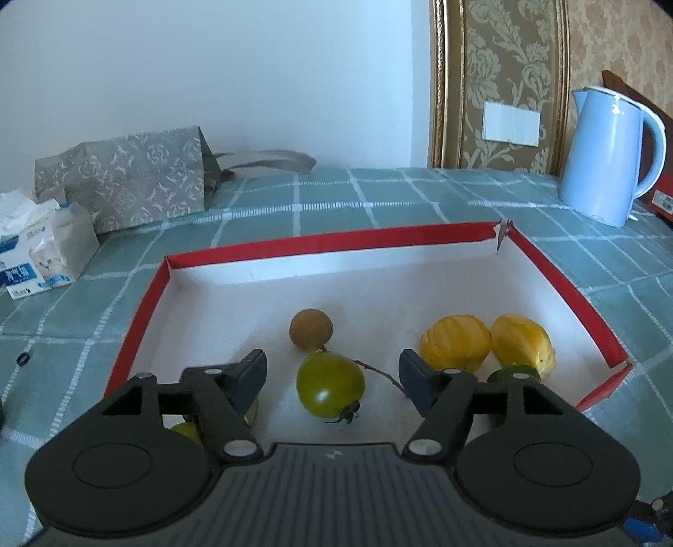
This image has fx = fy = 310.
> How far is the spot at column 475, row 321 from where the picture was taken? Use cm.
18.4 centimetres
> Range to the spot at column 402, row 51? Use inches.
22.1 inches
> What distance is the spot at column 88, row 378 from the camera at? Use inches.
6.9 inches
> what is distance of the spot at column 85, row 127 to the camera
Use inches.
20.7 inches
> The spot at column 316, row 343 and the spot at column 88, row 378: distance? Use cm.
17.9 centimetres
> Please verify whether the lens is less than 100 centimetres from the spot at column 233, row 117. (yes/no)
yes
